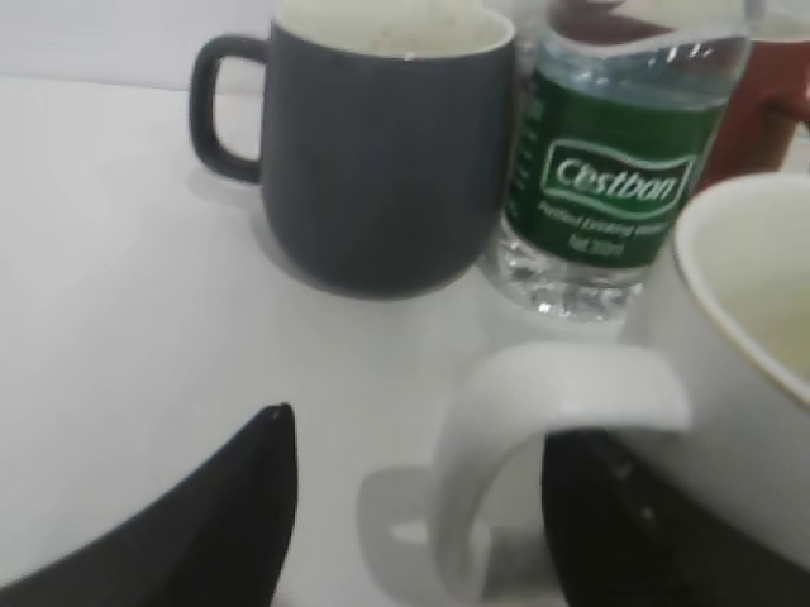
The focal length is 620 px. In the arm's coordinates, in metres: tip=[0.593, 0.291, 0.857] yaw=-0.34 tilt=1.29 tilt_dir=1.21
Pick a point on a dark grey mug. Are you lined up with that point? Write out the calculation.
Dark grey mug: pixel (379, 138)
Going straight down, the gripper lands at: (400, 551)
Error right in the image ≈ -0.012 m
Error up in the image ≈ 0.092 m
Image right, in the arm's axes = (cos(yaw), sin(yaw)) = (cos(-0.34), sin(-0.34)) = (0.943, -0.333)
Image up, in the arm's axes = (-sin(yaw), cos(yaw)) = (0.333, 0.943)
Move = error right × image right + error up × image up = -0.012 × (0.943, -0.333) + 0.092 × (0.333, 0.943) = (0.019, 0.091) m
Target = tip + move = (0.593, 0.291) + (0.019, 0.091) = (0.612, 0.382) m
Length of the move = √(0.019² + 0.091²) = 0.093 m
Lined up (within 0.02 m)? 0.093 ≥ 0.02, so no
